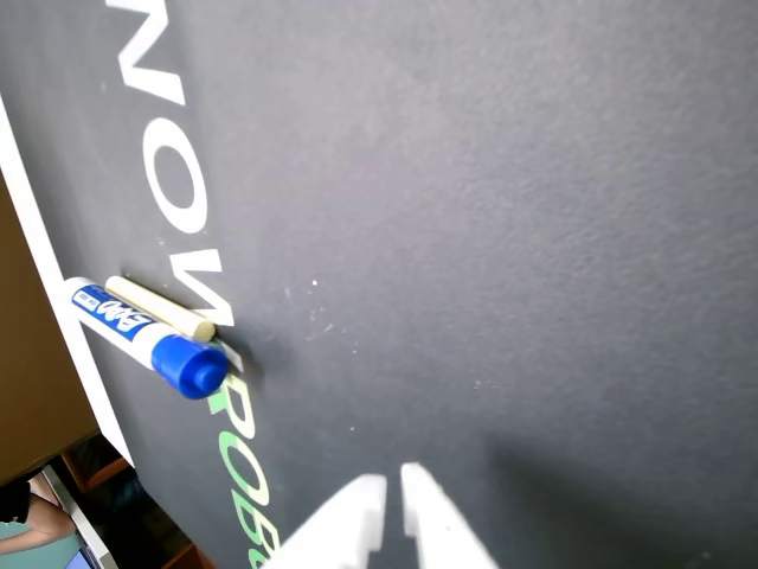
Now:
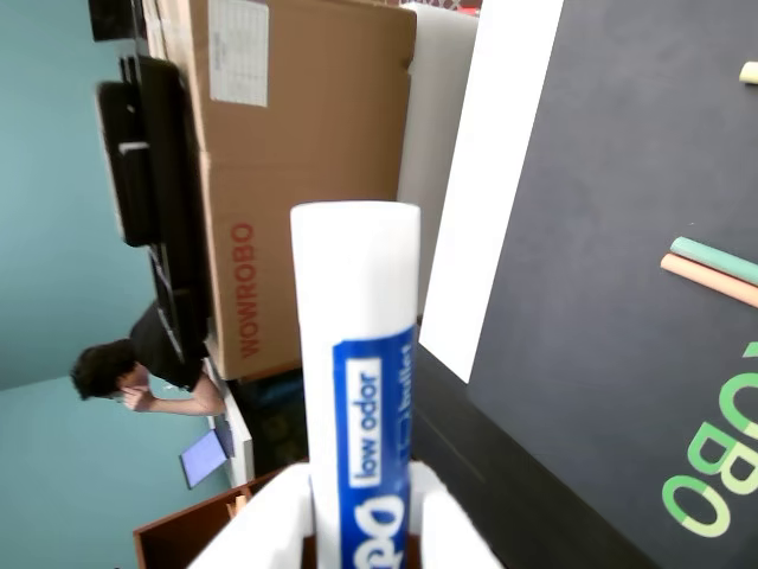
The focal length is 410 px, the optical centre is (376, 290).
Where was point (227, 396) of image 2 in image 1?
[74, 511]
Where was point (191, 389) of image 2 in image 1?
[23, 519]
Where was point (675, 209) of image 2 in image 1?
[115, 261]
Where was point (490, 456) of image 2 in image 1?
hidden
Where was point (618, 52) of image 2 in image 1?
[22, 97]
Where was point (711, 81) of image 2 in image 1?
[62, 114]
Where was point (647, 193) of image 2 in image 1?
[98, 248]
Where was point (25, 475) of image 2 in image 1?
out of view
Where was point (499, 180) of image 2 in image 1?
[44, 249]
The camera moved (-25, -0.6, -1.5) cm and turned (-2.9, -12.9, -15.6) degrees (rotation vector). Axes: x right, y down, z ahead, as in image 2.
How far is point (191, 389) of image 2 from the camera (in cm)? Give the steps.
In image 1: (23, 519)
Lens distortion: too large to triangulate
Depth by eye ≈ 155.2 cm
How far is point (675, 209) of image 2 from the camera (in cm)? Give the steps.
In image 1: (115, 261)
Lens distortion: small
Corrected for the turn = (115, 261) rotated by (2.9, 12.9, 15.6) degrees = (245, 193)
Parallax in x = 245 − 675 = -430 px
Pixels from centre = 245 − 376 = -131 px
Depth = (focal length × move right − pixels from centre × move ahead) ÷ parallax = (410 × (-25) − (-131) × (-1.5)) ÷ (-430) = (-10250 − 196.5) ÷ (-430) = -10446.5 ÷ (-430) = 24.3 cm
